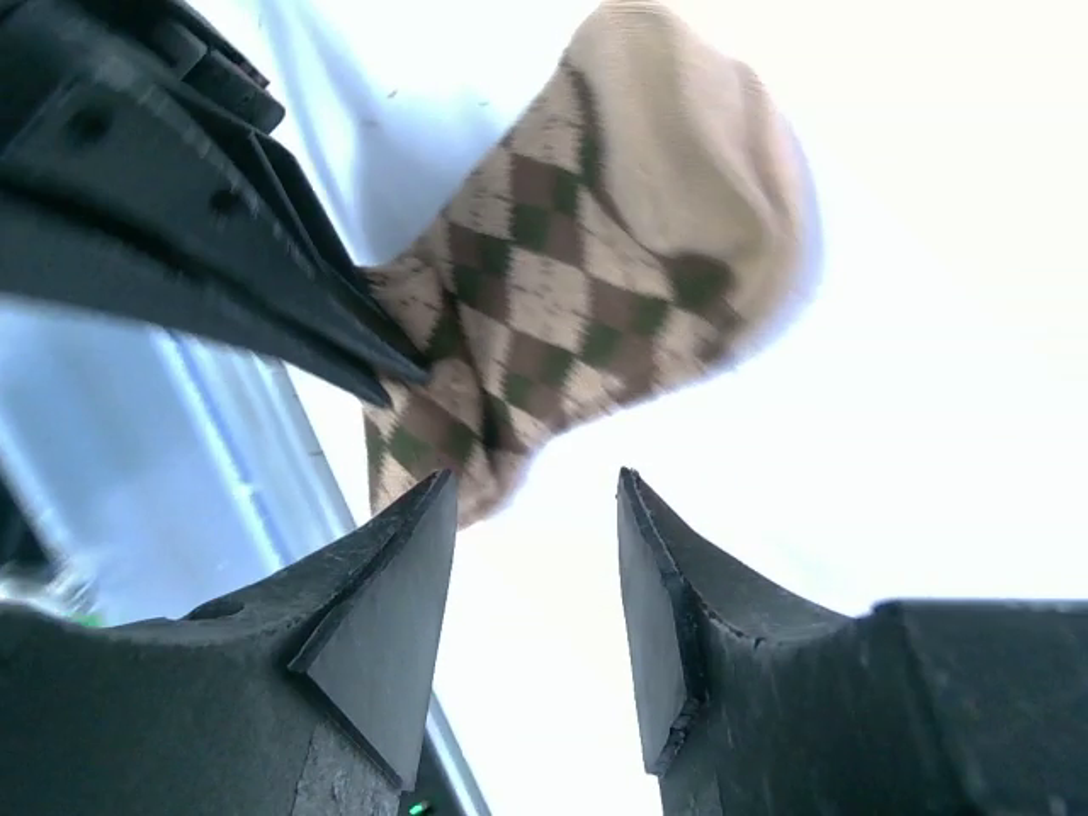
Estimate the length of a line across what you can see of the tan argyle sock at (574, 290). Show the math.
Actual size ≈ 15.5 cm
Edges: (383, 507), (759, 83)
Apparent size = √((759 - 383)² + (507 - 83)²) = 567 px
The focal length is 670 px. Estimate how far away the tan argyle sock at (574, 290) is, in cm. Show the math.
Depth = focal length × actual size / apparent size = 670 × 15.5 / 567 = 18.3 cm
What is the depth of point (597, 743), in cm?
27.3
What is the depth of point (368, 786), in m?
0.09
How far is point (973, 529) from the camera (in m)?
0.16
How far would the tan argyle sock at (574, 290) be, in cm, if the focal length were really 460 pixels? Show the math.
Depth = focal length × actual size / apparent size = 460 × 15.5 / 567 = 12.6 cm
